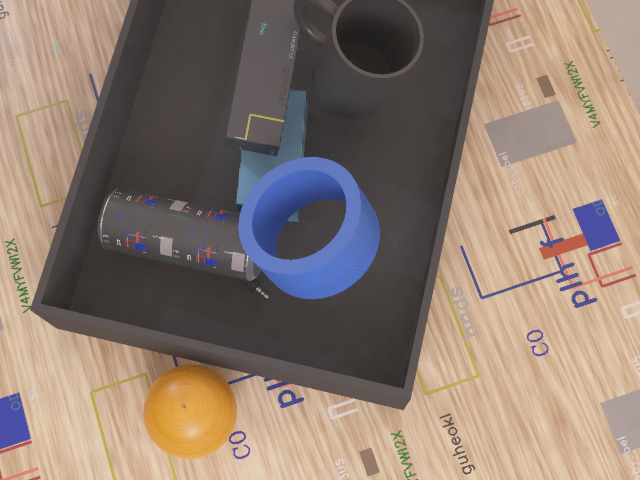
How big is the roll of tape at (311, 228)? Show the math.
True size ≈ 10.9 cm
Edge pixels: (263, 176), (358, 278)
Size in the image = √((358 - 263)² + (278 - 176)²) = 139 px
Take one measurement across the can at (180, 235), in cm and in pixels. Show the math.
True size ≈ 5.2 cm
Edge pixels: (175, 264), (188, 202)
Size in the image = √((188 - 175)² + (264 - 202)²) = 63 px
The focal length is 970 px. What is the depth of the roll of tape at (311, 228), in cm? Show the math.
Distance = focal length × true size / size in the image = 970 × 10.9 / 139 = 76.1 cm
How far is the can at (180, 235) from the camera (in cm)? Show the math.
Distance = focal length × true size / size in the image = 970 × 5.2 / 63 = 80.1 cm
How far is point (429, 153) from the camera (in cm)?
85.5
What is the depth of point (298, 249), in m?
0.831
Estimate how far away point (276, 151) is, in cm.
79.4
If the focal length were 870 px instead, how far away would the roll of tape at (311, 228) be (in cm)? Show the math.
Distance = focal length × true size / size in the image = 870 × 10.9 / 139 = 68.2 cm
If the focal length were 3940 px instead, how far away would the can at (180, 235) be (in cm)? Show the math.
Distance = focal length × true size / size in the image = 3940 × 5.2 / 63 = 325.2 cm
